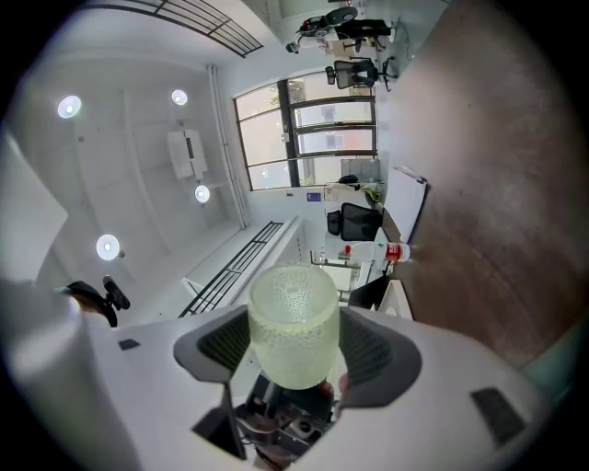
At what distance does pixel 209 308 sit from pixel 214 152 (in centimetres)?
476.3

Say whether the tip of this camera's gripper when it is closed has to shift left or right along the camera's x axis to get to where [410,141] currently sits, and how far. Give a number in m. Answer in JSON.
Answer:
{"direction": "right", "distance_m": 0.392}

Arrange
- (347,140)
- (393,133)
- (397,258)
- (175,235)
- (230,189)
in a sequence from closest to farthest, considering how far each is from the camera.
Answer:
(397,258)
(393,133)
(347,140)
(175,235)
(230,189)

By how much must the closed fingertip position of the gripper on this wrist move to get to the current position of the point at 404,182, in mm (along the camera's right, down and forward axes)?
(395, -255, 298)

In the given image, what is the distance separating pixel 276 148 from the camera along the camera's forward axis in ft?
12.995

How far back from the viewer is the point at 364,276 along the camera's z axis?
500.3 cm

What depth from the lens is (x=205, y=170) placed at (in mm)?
3786

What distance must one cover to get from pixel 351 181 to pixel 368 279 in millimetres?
3836

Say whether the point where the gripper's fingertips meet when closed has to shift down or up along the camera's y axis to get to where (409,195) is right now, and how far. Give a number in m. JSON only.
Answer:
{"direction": "up", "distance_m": 0.198}

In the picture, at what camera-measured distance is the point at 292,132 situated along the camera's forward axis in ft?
11.608

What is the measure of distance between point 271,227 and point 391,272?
4516 millimetres

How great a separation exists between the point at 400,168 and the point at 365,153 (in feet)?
12.468

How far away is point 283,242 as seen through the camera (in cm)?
351.5

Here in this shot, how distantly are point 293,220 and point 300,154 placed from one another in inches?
82.26

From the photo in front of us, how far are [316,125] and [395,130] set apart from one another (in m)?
3.963

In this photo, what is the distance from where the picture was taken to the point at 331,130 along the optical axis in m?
3.221

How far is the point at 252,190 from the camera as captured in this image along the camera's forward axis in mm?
4922

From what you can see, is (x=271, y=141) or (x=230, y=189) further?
(x=230, y=189)

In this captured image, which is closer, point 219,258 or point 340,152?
point 340,152

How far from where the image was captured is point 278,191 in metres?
4.504

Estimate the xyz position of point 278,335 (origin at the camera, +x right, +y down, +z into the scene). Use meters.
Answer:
(-0.013, 0.072, 0.091)

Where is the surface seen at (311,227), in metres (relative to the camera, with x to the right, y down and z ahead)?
(0.528, -0.383, 4.722)

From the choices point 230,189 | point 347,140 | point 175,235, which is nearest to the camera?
point 347,140

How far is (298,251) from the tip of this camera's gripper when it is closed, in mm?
5179

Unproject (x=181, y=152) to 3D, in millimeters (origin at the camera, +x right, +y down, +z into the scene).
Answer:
(-3223, -2447, 2879)

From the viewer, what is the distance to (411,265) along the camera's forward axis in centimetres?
36.7

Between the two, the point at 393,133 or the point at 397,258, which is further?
the point at 393,133
